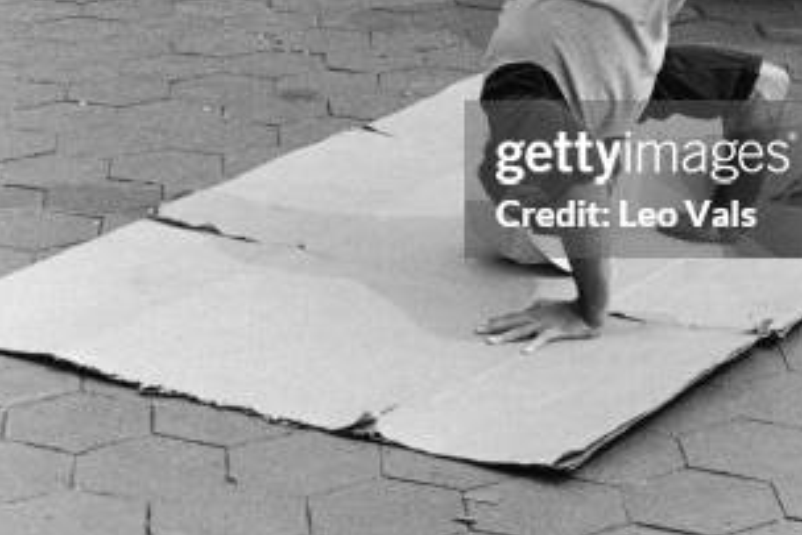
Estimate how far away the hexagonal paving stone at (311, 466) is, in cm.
408.6
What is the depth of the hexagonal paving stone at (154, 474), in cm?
405.9
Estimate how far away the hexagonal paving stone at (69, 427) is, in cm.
422.3
